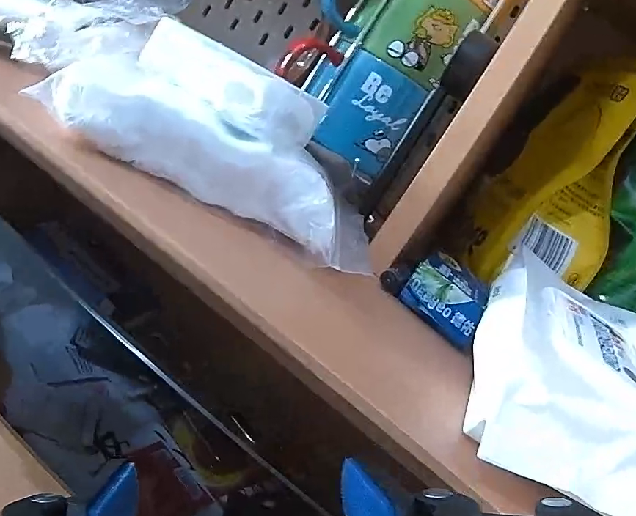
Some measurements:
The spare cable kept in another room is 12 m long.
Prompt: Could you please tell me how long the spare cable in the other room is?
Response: The spare cable is 12 m long.

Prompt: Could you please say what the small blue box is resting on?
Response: On the wooden shelf

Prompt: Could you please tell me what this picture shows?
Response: It shows a tilted view of a wooden shelf holding plastic bags, a small blue box and other packaged items, with a cluttered space below and two blue gripper tips at the bottom edge.

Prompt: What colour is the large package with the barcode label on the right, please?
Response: Yellow

Prompt: Estimate the distance that separates the white plastic bag at (197, 135) and the spot at (624, 402). Use cm. Number only.
Response: 21.1

Prompt: depth from camera for the white plastic bag at (197, 135)
Use cm. Number only.
Response: 23.3

